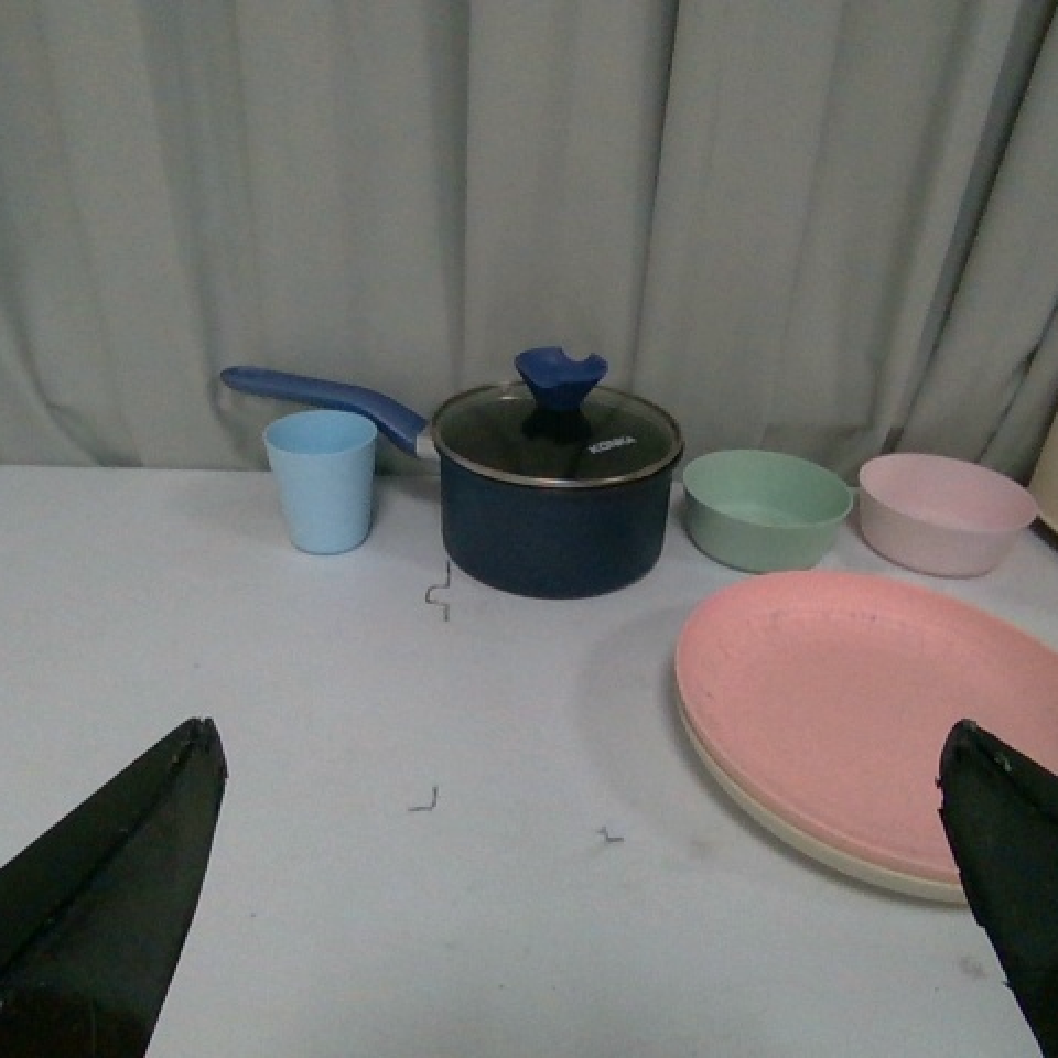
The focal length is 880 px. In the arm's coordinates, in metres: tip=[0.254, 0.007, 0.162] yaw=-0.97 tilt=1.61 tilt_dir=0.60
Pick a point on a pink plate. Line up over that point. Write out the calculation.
Pink plate: at (825, 682)
Going straight down, the gripper lands: below the image
Error right in the image ≈ 0.193 m
Error up in the image ≈ 0.322 m
Image right, in the arm's axes = (cos(yaw), sin(yaw)) = (cos(-0.97), sin(-0.97)) = (0.565, -0.825)
Image up, in the arm's axes = (-sin(yaw), cos(yaw)) = (0.825, 0.565)
Move = error right × image right + error up × image up = 0.193 × (0.565, -0.825) + 0.322 × (0.825, 0.565) = (0.375, 0.023) m
New position = tip + move = (0.254, 0.007) + (0.375, 0.023) = (0.629, 0.030) m
Length of the move = √(0.375² + 0.023²) = 0.376 m
Lined up to begin with (within 0.02 m)? 0.376 ≥ 0.02, so no
